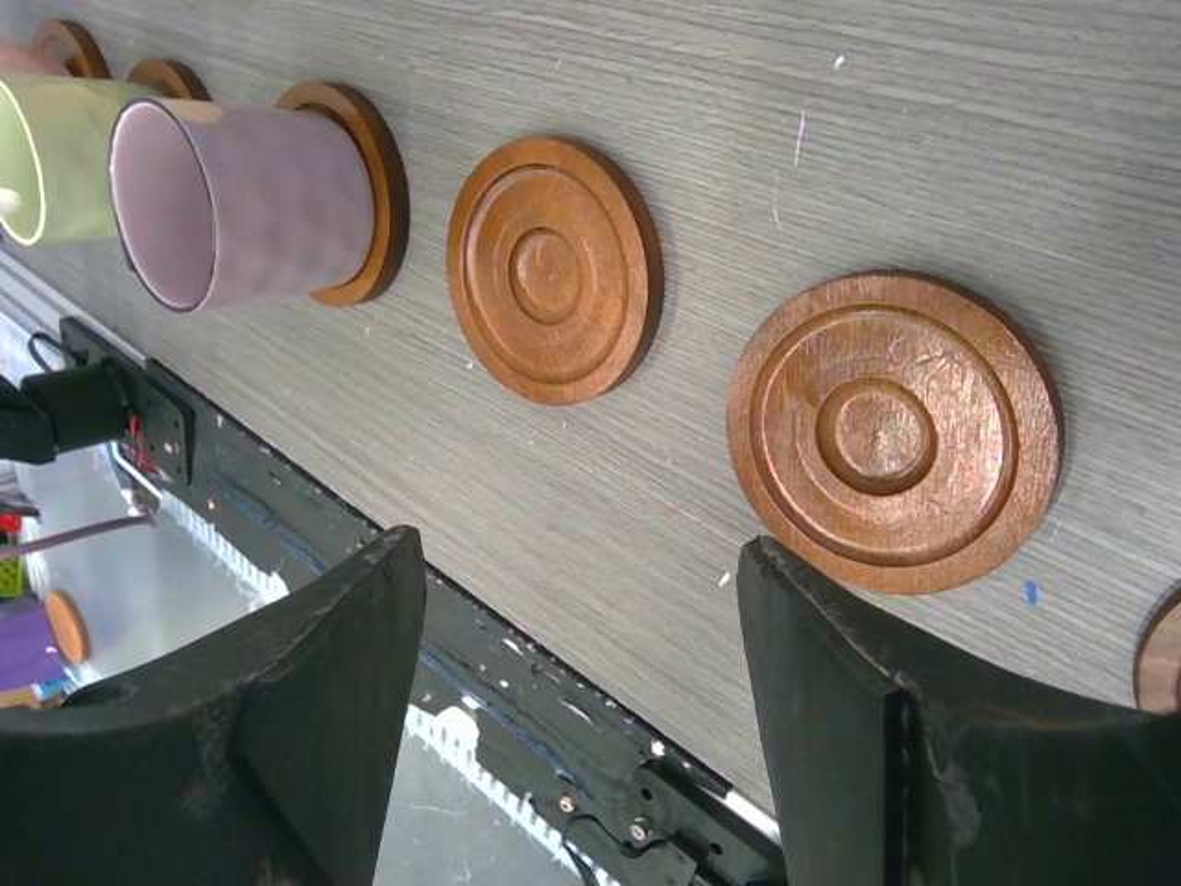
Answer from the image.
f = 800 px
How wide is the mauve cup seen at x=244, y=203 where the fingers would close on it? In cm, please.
approx. 8.1 cm

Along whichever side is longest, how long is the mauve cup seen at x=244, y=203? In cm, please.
approx. 11.5 cm

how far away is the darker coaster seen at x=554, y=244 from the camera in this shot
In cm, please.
approx. 32.8 cm

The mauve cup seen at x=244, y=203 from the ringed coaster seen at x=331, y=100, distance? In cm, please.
approx. 8.6 cm

